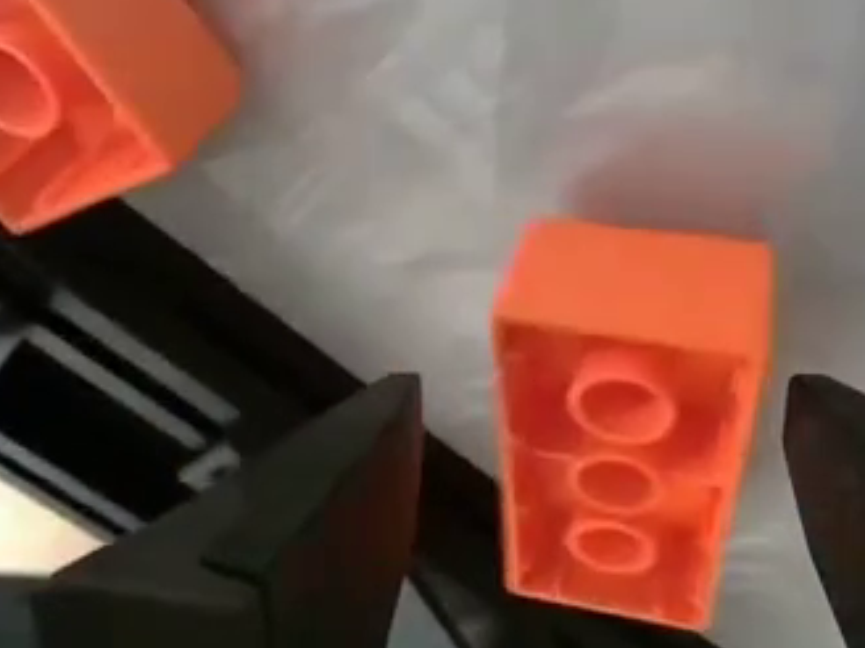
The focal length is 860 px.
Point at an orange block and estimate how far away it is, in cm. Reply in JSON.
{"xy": [631, 420], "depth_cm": 10.9}
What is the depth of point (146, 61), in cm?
10.4
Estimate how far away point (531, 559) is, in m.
0.135
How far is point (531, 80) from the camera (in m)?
0.114
